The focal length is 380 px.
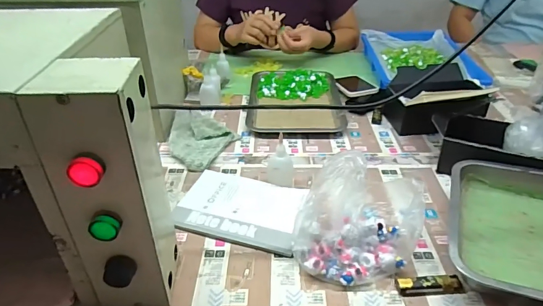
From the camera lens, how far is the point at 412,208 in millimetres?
500

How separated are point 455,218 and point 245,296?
290 millimetres

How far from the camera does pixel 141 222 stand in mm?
371

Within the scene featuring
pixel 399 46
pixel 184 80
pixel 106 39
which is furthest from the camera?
pixel 399 46

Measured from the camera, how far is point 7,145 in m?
0.322

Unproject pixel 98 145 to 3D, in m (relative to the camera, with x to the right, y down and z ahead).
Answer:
(-0.148, -0.007, 0.326)

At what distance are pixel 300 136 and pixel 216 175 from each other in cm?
20.1

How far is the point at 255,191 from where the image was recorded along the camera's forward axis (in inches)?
24.57

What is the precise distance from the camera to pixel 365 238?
50.7cm

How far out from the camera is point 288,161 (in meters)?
0.614

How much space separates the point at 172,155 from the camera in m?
0.695

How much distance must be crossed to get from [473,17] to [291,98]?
0.885 metres

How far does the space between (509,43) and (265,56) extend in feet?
2.713

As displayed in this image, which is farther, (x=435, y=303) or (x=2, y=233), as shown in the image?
(x=2, y=233)

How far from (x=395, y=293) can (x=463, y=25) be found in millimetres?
1236

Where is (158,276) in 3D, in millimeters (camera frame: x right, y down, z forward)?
(-125, 136, 420)

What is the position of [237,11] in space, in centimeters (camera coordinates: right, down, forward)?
(-9.9, -41.5, 112.0)

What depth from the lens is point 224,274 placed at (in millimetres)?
491

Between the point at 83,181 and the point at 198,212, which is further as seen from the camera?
the point at 198,212

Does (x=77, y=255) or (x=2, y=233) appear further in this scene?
(x=2, y=233)

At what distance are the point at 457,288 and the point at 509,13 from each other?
3.699ft

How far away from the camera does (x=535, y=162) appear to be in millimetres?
581

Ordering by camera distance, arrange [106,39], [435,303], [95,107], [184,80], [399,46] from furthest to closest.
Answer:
1. [399,46]
2. [184,80]
3. [106,39]
4. [435,303]
5. [95,107]
